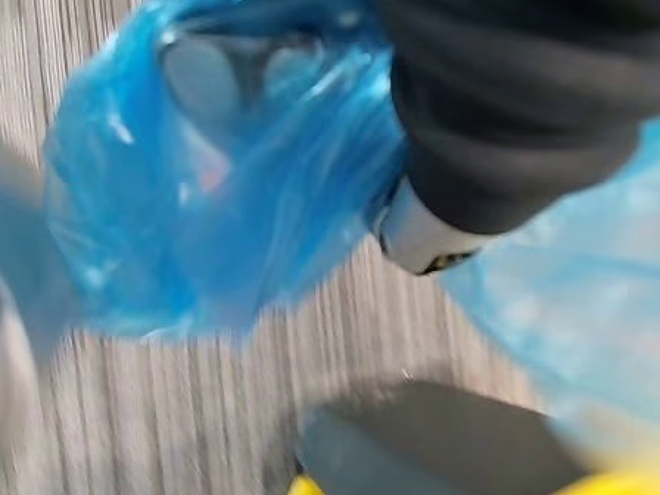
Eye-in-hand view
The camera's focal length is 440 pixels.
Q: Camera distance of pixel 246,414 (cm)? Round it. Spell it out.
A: fifty-nine centimetres
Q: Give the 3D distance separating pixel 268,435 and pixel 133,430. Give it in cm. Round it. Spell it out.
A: sixteen centimetres
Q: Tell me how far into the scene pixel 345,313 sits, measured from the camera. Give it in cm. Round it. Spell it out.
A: sixty-six centimetres
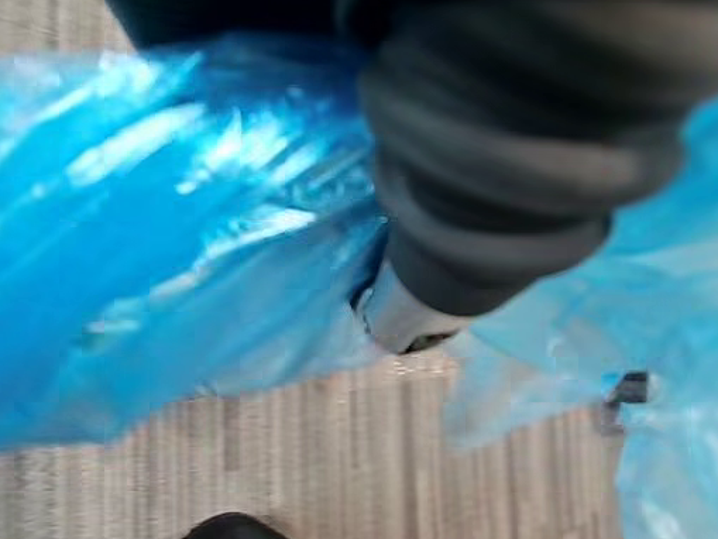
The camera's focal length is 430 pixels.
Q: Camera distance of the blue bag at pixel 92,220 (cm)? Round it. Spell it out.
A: seven centimetres
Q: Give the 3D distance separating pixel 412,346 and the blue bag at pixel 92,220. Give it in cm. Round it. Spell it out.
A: eight centimetres
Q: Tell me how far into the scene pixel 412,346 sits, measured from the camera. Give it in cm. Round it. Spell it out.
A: eleven centimetres
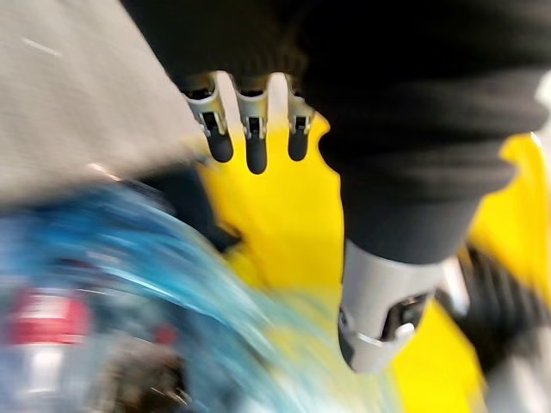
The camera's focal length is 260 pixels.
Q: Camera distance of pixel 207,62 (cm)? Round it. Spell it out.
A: seven centimetres
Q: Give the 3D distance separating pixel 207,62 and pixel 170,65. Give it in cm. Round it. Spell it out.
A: one centimetre
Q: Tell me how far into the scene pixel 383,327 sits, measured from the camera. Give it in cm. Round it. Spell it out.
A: nine centimetres
